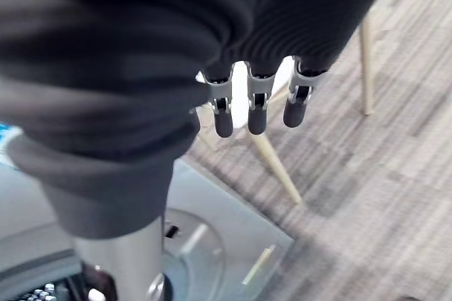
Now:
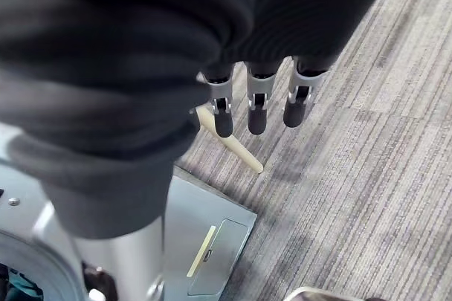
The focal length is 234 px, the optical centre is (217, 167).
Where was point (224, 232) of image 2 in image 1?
[271, 252]
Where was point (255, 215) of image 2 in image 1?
[290, 239]
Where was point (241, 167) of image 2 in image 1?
[280, 193]
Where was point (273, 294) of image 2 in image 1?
out of view
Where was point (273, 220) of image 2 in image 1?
[305, 245]
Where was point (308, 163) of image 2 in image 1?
[341, 204]
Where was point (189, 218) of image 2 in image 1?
[255, 243]
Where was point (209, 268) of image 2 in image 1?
[254, 278]
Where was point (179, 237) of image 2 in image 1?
[246, 255]
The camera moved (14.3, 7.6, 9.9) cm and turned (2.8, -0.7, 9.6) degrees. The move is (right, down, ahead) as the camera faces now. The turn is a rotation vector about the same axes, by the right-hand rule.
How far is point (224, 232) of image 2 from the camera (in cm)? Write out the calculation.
In image 1: (271, 252)
Lens distortion: small
Without the rotation = (271, 252) rotated by (-2.8, 0.7, -9.6) degrees = (290, 255)
Shift in x = 290 − 224 = 66 px
Pixels from centre = 290 − 217 = 73 px
Depth = (focal length × move right − pixels from centre × move ahead) ÷ shift = (234 × 14.3 − 73 × 9.9) ÷ 66 = (3346.2 − 722.7) ÷ 66 = 2623.5 ÷ 66 = 39.8 cm
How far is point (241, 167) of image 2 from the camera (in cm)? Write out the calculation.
In image 1: (280, 193)
Lens distortion: small
Without the rotation = (280, 193) rotated by (-2.8, 0.7, -9.6) degrees = (288, 193)
Shift in x = 288 − 241 = 47 px
Pixels from centre = 288 − 217 = 71 px
Depth = (focal length × move right − pixels from centre × move ahead) ÷ shift = (234 × 14.3 − 71 × 9.9) ÷ 47 = (3346.2 − 702.9) ÷ 47 = 2643.3 ÷ 47 = 56.2 cm
